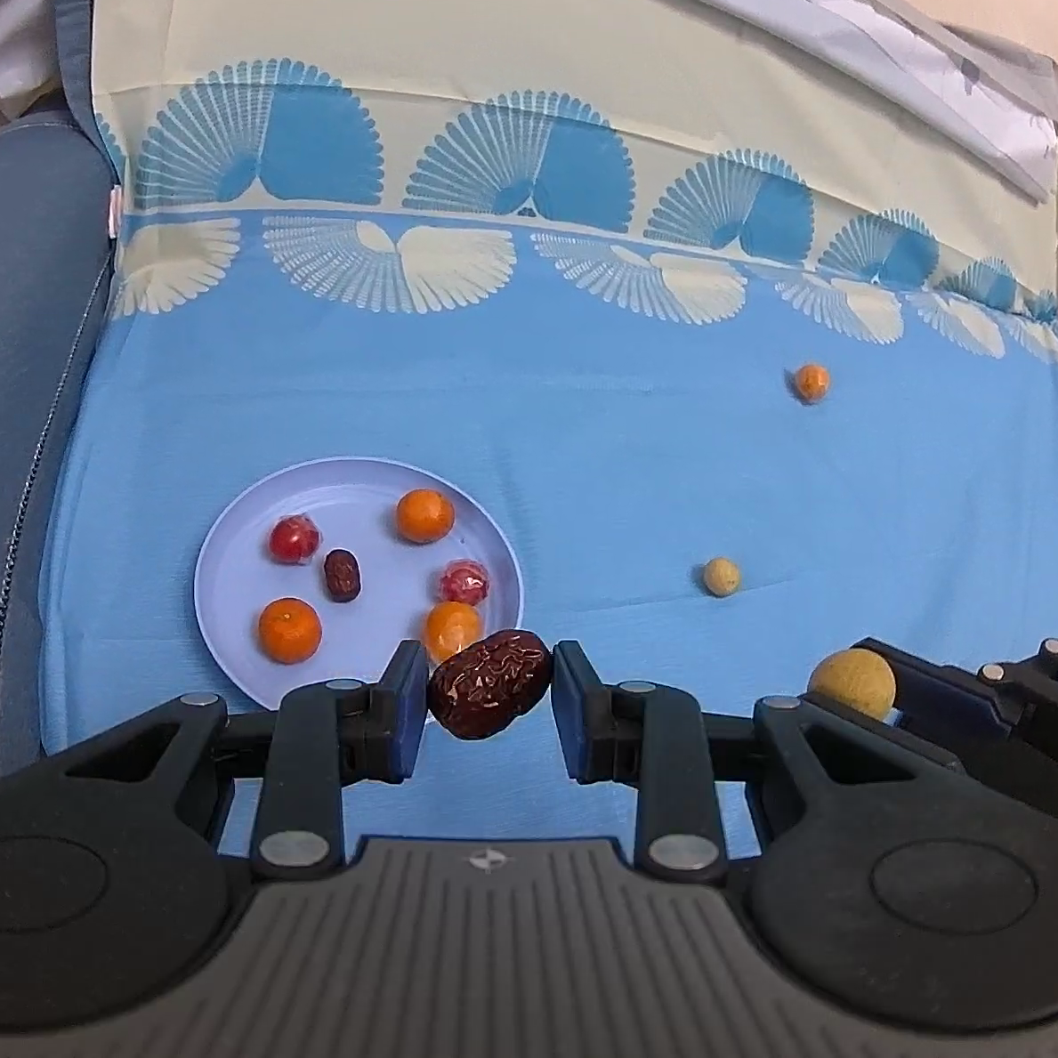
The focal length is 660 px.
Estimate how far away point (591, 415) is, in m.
0.56
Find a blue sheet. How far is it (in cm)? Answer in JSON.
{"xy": [965, 509], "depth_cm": 57.4}
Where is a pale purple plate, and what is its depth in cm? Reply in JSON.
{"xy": [346, 493], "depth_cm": 44.3}
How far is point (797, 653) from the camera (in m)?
0.43
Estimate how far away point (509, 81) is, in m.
0.61
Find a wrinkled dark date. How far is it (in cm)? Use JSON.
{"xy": [485, 686], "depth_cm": 13.6}
